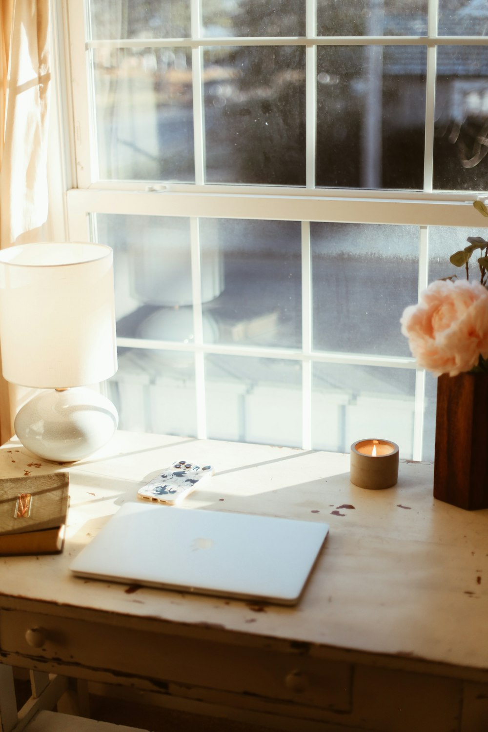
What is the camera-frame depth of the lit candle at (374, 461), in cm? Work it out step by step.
Opposite edges: (374, 438), (374, 490)
Real size parallel to the image plane ≈ 10.3 cm
Size in the image = 490 − 438 = 52 px
Focal length ≈ 760 px
Depth = focal length × real size / size in the image = 760 × 10.3 / 52 = 150.5 cm
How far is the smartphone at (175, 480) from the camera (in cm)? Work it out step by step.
Opposite edges: (138, 497), (211, 467)
Real size parallel to the image plane ≈ 16.4 cm
Size in the image = √((211 − 138)² + (497 − 467)²) = 79 px
Depth = focal length × real size / size in the image = 760 × 16.4 / 79 = 157.8 cm
